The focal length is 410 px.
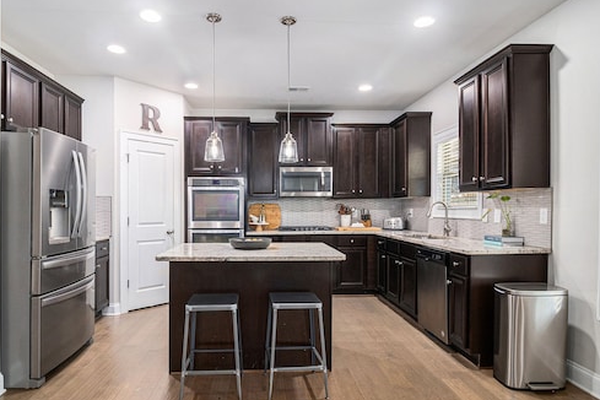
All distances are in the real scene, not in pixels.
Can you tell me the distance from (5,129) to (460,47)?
13.2 ft

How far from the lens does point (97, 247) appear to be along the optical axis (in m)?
4.27

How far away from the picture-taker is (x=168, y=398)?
2.57 meters

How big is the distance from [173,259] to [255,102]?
12.0 feet

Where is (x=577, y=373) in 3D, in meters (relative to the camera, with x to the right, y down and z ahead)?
(1.94, 1.22, 2.93)

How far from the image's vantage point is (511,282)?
323cm

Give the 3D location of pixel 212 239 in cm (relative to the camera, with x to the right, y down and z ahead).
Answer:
(-117, 54, 539)

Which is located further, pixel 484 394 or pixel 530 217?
pixel 530 217

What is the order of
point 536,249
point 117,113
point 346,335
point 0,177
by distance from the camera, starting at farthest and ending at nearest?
point 117,113 → point 346,335 → point 536,249 → point 0,177

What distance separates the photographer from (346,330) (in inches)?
164

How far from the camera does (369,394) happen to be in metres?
2.71

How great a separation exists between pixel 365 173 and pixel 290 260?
3.59 meters

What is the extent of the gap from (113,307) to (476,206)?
4249 millimetres

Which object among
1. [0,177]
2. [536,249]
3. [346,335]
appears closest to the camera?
[0,177]

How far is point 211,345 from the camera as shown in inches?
118

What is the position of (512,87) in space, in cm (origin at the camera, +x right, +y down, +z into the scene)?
(162, -86, 329)

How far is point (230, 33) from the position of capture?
142 inches

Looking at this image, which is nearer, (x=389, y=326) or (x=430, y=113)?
(x=389, y=326)

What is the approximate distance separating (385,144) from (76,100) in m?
4.15

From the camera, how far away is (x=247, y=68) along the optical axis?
14.7ft

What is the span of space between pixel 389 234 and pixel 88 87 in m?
4.08

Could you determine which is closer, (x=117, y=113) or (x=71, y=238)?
(x=71, y=238)

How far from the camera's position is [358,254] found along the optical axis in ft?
18.8
